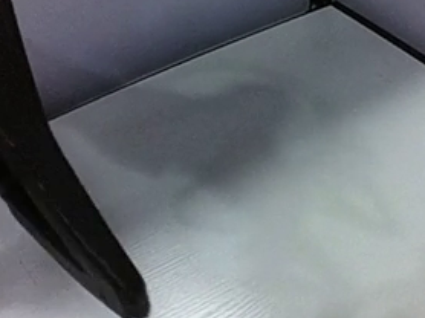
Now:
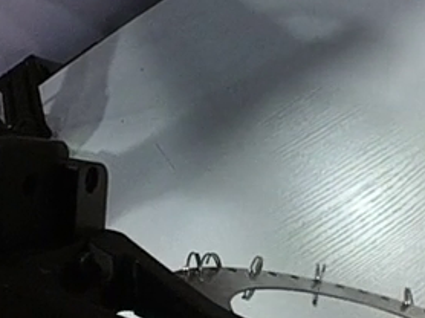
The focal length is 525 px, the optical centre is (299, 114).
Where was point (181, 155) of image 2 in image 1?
[42, 272]
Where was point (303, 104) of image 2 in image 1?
[156, 238]
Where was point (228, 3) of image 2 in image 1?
[96, 139]
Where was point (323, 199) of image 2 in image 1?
out of view
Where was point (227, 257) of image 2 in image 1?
out of view
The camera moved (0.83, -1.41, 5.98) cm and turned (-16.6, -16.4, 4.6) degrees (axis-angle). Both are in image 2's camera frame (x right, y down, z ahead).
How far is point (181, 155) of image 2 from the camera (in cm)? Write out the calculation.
In image 1: (42, 272)
Lens distortion: too large to triangulate
Estimated depth ≈ 48.9 cm
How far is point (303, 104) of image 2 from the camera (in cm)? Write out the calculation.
In image 1: (156, 238)
Lens distortion: too large to triangulate
Estimated depth ≈ 48.1 cm
